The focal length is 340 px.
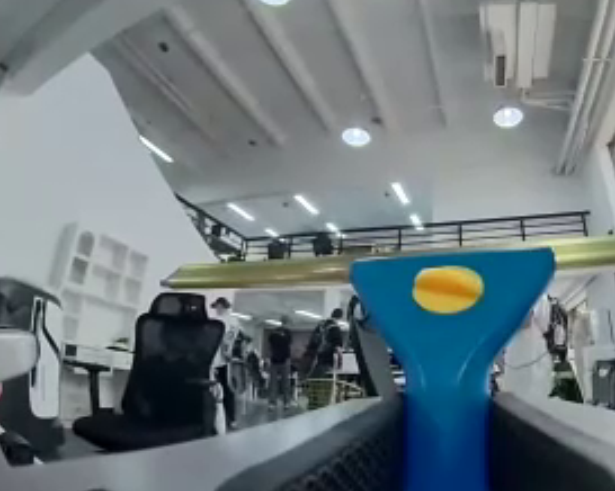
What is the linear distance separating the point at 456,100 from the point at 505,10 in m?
2.557

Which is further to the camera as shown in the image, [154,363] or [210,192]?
[210,192]

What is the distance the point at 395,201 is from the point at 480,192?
1888 millimetres

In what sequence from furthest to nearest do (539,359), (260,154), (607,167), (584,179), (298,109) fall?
(260,154)
(298,109)
(584,179)
(607,167)
(539,359)

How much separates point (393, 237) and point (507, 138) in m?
3.312

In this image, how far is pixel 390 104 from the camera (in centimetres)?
671.6

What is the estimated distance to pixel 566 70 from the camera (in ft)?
13.305

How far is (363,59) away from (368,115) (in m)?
1.633

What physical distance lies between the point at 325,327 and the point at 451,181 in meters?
3.922

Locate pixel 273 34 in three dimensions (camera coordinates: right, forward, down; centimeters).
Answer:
(-80.9, 566.6, -361.7)

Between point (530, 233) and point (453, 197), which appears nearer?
point (530, 233)

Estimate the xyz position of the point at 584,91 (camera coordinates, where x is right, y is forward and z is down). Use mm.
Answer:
(3973, 3652, -2410)

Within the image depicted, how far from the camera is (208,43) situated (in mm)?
6097

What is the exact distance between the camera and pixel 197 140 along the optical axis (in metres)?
8.590

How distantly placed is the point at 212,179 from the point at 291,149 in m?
2.309

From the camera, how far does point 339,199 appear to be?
7.804 metres

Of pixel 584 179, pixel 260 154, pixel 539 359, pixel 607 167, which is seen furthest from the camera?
pixel 260 154

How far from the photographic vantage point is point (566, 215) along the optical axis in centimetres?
518.7

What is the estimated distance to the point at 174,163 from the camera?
957.3 cm

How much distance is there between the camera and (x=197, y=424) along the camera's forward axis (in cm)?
168.8

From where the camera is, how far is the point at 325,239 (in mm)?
7782

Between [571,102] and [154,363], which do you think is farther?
[571,102]

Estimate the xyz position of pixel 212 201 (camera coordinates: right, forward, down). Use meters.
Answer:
(-2.405, 9.075, -1.074)
